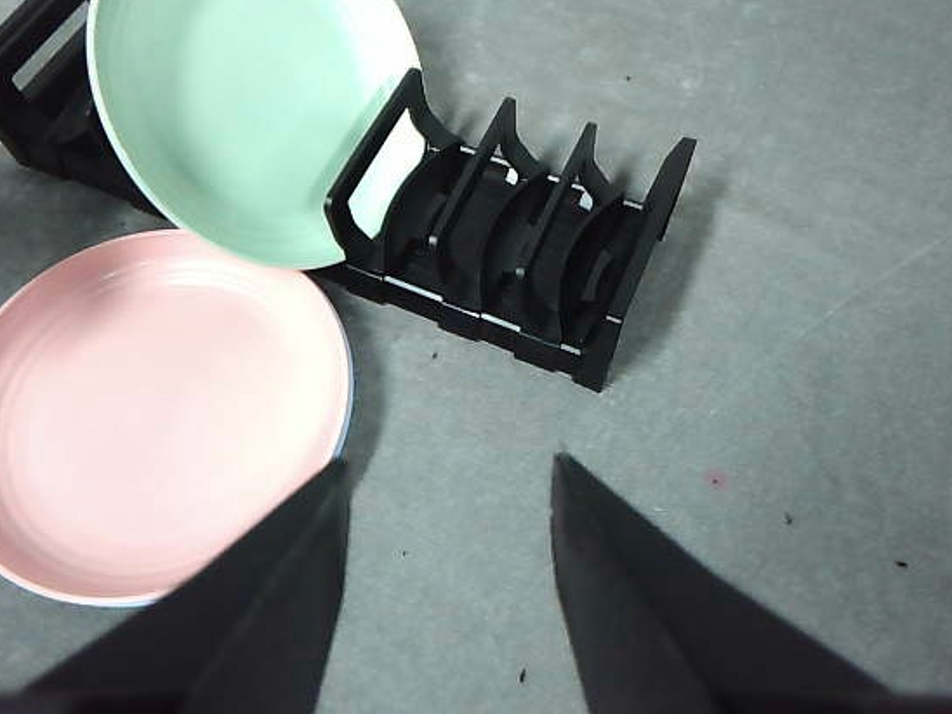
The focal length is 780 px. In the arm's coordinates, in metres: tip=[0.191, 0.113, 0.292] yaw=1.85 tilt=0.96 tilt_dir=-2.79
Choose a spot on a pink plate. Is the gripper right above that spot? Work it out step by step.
Pink plate: at (138, 400)
Spot straight below the gripper: (507, 697)
Offset right in the picture ~ -0.192 m
Offset up in the picture ~ 0.140 m
Picture right, in the arm's axes = (cos(yaw), sin(yaw)) = (cos(1.85), sin(1.85)) = (-0.276, 0.961)
Picture up, in the arm's axes = (-sin(yaw), cos(yaw)) = (-0.961, -0.276)
Move = offset right * picture right + offset up * picture up = -0.192 * (-0.276, 0.961) + 0.140 * (-0.961, -0.276) = (-0.082, -0.223) m
Target = tip + move = (0.191, 0.113) + (-0.082, -0.223) = (0.109, -0.110) m
Length of the move = sqrt((-0.082)**2 + (-0.223)**2) = 0.238 m
Lined up (within 0.02 m)? 0.238 >= 0.02, so no
